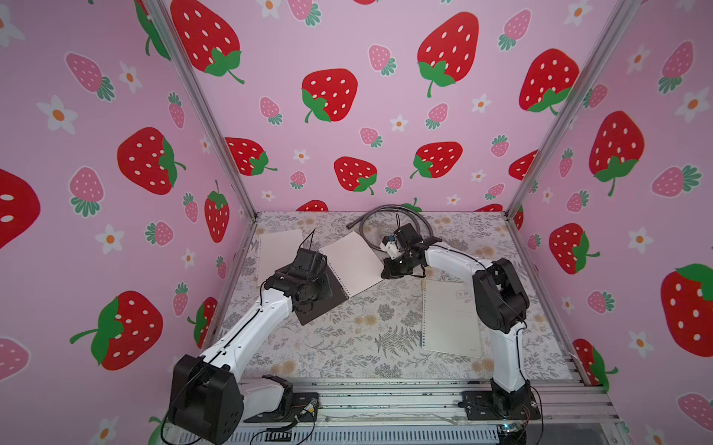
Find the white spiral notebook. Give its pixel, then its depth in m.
(442, 322), 1.008 m
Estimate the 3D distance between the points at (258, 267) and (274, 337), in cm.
29.7
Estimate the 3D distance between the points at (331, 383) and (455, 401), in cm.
36.8
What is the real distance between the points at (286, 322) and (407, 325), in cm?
40.9
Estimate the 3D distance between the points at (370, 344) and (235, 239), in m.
0.76
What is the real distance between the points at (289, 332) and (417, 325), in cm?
43.0
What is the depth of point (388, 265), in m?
0.88
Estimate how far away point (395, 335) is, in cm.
89.0
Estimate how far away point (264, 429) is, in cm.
72.6
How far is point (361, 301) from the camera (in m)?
0.97
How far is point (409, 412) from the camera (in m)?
0.75
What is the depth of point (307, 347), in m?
0.87
